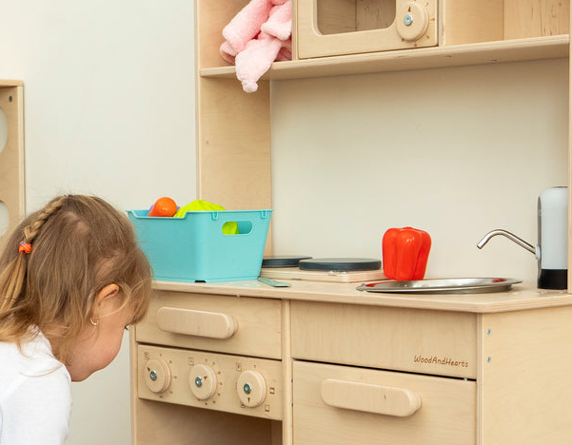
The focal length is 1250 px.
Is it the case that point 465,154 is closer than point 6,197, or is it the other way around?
point 465,154

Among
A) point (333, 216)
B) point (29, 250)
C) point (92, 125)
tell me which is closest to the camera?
point (29, 250)

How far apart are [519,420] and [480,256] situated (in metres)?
0.52

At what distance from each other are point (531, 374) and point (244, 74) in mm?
863

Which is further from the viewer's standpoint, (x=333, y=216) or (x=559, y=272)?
(x=333, y=216)

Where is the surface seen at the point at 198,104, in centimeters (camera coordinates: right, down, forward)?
(-18, -24, 259)

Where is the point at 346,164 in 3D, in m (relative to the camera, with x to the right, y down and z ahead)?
(0.12, -0.12, 2.61)

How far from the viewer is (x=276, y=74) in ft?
8.37

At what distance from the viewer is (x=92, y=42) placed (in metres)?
3.21

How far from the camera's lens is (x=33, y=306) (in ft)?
6.14

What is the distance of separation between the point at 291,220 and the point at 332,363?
2.15 ft

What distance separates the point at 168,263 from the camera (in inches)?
94.6

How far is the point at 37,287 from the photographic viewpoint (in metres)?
1.86

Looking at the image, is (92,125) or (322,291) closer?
(322,291)

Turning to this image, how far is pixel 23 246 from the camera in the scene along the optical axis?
187cm

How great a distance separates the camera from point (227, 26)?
256 cm

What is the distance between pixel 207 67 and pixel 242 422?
2.44 feet

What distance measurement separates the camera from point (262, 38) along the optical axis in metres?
2.52

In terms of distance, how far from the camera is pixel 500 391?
6.22 ft

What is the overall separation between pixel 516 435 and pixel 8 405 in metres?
0.77

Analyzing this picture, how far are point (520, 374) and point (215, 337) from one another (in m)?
0.60

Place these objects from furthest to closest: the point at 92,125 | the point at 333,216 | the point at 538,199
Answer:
the point at 92,125 → the point at 333,216 → the point at 538,199

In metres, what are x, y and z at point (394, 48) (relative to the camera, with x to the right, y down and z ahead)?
(0.19, -0.30, 2.24)
